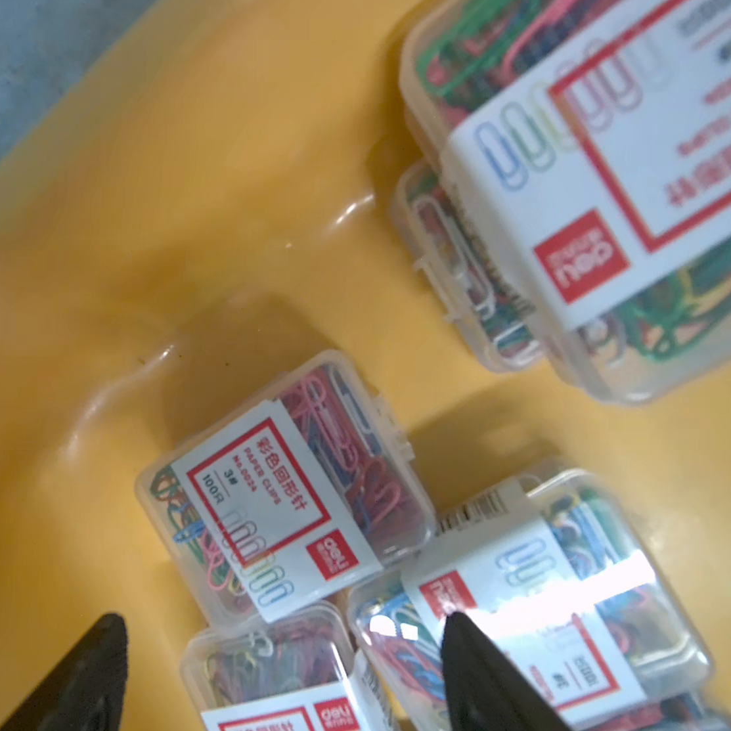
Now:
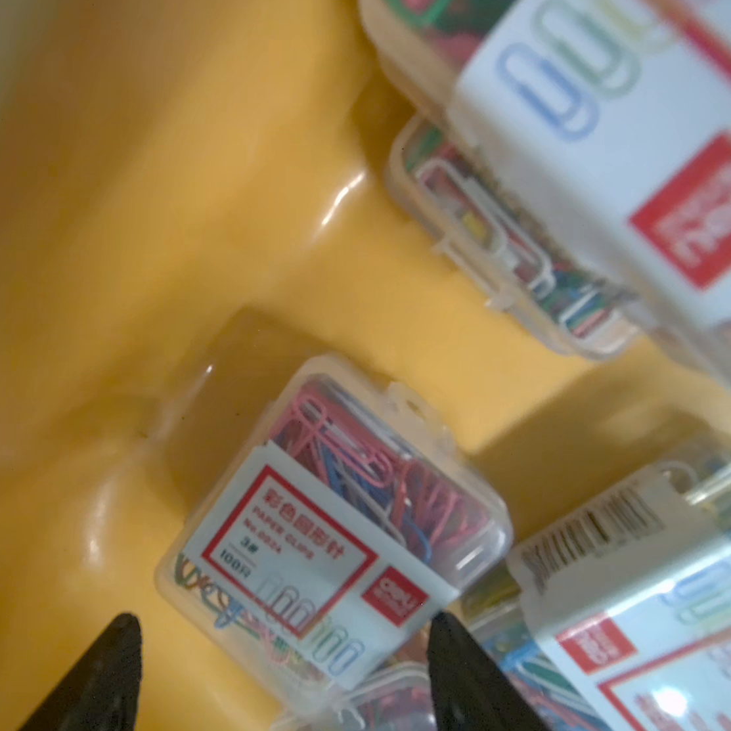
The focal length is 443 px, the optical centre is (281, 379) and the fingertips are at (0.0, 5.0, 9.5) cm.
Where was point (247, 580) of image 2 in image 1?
[218, 506]
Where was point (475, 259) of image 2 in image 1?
[442, 277]
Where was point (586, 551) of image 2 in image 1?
[453, 526]
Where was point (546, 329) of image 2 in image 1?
[482, 344]
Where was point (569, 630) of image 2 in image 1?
[429, 583]
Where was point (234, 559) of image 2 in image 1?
[214, 485]
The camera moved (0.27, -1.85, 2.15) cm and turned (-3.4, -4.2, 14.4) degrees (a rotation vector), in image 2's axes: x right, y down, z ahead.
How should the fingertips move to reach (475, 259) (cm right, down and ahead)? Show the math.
Match in image 1: (442, 277)
Lens distortion: small
Corrected for the turn = (442, 277) rotated by (3.4, 4.2, -14.4) degrees = (447, 203)
Shift in y = 203 - 259 = -56 px
Pixels from centre = 203 - 379 = -176 px
Depth = (focal length * move down - pixels from centre * move ahead) / shift = (443 * (-1.85) - (-176) * 2.15) / (-56) = (-819.55 - (-378.4)) / (-56) = -441.15 / (-56) = 7.9 cm
Right of the camera = (x - centre x) * depth / focal length = (475 - 281) * 7.9 / 443 = 3.5 cm
Down from the camera = (y - centre y) * depth / focal length = (259 - 379) * 7.9 / 443 = -2.1 cm
From the fingertips = (right, down, depth) - fingertips = (3.5, -2.1, 7.9) - (0.0, 5.0, 9.5) = (3.5, -7.1, -1.6) cm
If I closed now, would that point be between the fingertips? no
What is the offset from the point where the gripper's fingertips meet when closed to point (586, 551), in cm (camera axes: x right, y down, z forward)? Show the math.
Match in image 1: (453, 526)
Lens distortion: small
Corrected for the turn = (453, 526) rotated by (3.4, 4.2, -14.4) degrees = (517, 450)
Shift in y = 450 - 551 = -101 px
Pixels from centre = 450 - 379 = 71 px
Depth = (focal length * move down - pixels from centre * move ahead) / shift = (443 * (-1.85) - 71 * 2.15) / (-101) = (-819.55 - 152.65) / (-101) = -972.2 / (-101) = 9.6 cm
Right of the camera ~ 6.7 cm
Down from the camera ~ 3.5 cm
From the fingertips = (right, down, depth) - fingertips = (6.7, 3.5, 9.6) - (0.0, 5.0, 9.5) = (6.7, -1.5, 0.1) cm
If I closed now, would that point be between the fingertips? no
